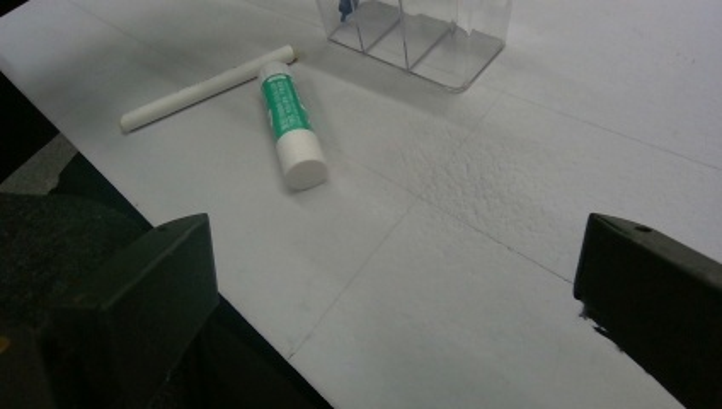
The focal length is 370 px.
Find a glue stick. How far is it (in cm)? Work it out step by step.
Pixel: (298, 152)
Opposite edges: (273, 130), (307, 119)
Apparent size = √((307 − 273)² + (130 − 119)²) = 36 px
Real size ≈ 2.2 cm
Distance = focal length × real size / apparent size = 370 × 2.2 / 36 = 22.6 cm
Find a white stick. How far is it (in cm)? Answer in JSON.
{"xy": [164, 106], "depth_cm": 28.1}
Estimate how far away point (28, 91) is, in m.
0.347
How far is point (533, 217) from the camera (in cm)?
19.0
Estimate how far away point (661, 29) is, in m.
0.235
